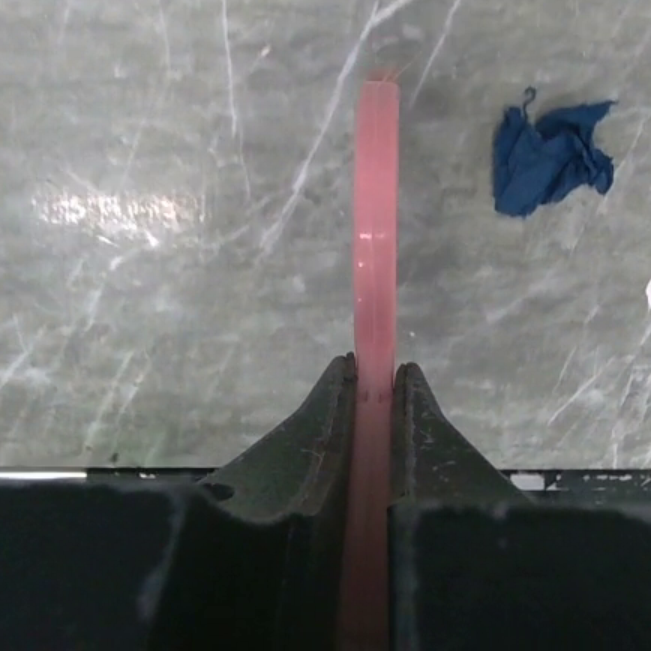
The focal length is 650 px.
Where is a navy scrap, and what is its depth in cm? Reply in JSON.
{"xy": [549, 158], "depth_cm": 27.8}
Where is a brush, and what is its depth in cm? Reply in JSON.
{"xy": [375, 218], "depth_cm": 14.5}
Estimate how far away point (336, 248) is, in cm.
29.3
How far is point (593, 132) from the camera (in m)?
0.293
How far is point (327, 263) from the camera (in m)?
0.295
